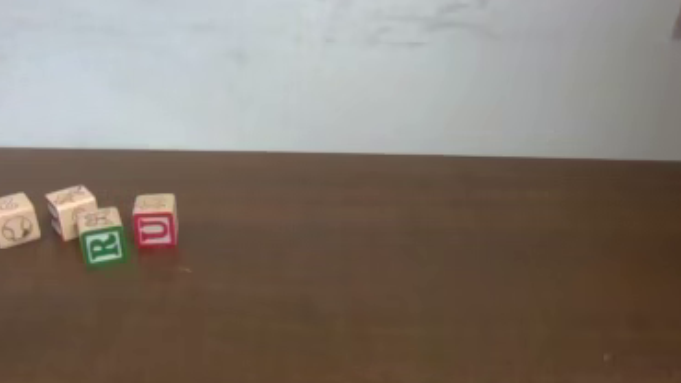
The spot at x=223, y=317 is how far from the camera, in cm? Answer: 38.4 centimetres
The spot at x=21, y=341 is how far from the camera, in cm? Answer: 35.4 centimetres
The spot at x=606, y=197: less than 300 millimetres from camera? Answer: nope
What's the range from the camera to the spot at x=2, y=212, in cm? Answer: 43.7 centimetres
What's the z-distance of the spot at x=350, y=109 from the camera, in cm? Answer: 60.8 centimetres
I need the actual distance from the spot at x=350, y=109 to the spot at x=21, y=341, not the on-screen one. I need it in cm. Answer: 37.0 centimetres
